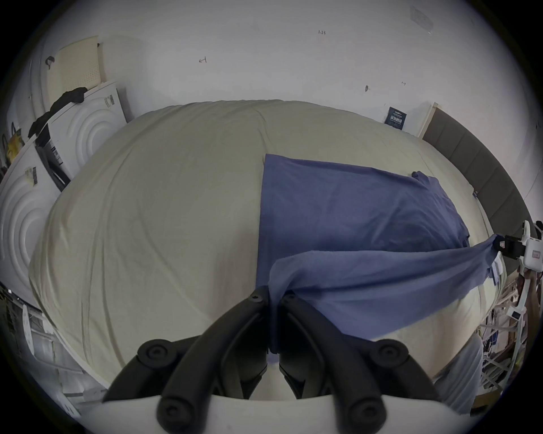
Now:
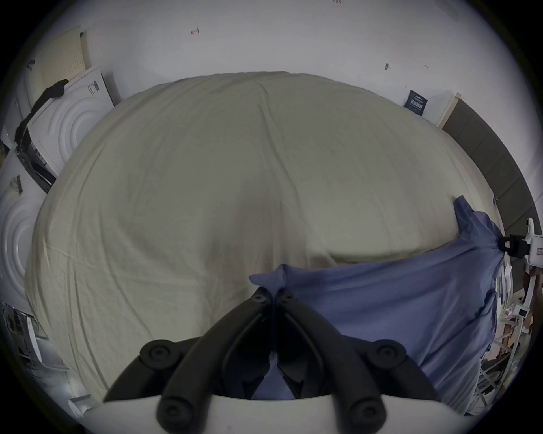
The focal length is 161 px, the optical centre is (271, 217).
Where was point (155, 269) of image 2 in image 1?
[189, 232]
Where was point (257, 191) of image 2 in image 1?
[262, 185]
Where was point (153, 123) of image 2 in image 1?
[175, 139]
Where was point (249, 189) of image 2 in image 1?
[256, 184]
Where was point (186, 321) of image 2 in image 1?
[212, 265]
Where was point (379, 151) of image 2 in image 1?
[351, 159]
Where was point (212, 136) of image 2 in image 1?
[227, 151]
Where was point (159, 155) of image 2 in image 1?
[186, 162]
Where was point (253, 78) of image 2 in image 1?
[253, 105]
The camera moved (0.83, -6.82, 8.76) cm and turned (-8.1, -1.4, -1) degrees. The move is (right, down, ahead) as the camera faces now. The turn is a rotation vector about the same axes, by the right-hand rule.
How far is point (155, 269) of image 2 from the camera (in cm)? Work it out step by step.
In image 1: (189, 232)
Lens distortion: too large to triangulate
Depth by eye ≈ 14.2 cm
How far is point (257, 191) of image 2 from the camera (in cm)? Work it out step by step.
In image 1: (262, 185)
Lens distortion: small
Without the rotation = (262, 185) rotated by (8.1, 1.4, 1) degrees = (266, 160)
Disparity in y = 160 − 191 = -31 px
Pixels from centre = 160 − 217 = -57 px
Depth = (focal length × move down − pixels from centre × move ahead) / disparity = (161 × (-6.82) − (-57) × 8.76) / (-31) = (-1098.02 − (-499.32)) / (-31) = -598.7 / (-31) = 19.3 cm
